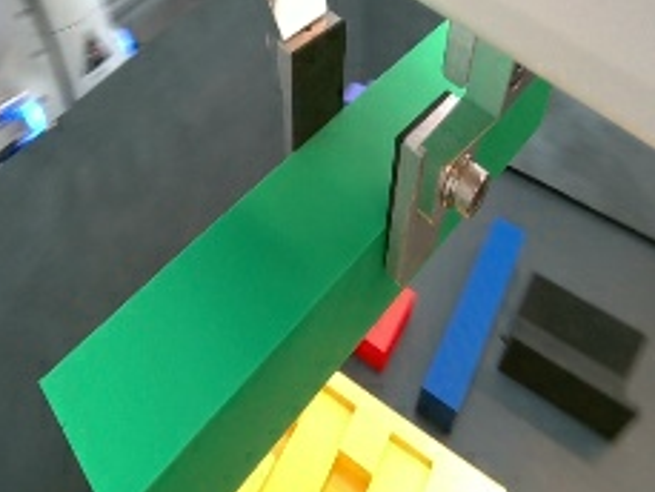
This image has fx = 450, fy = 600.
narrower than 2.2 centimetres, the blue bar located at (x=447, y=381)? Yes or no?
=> no
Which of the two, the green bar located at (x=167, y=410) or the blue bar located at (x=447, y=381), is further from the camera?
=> blue bar
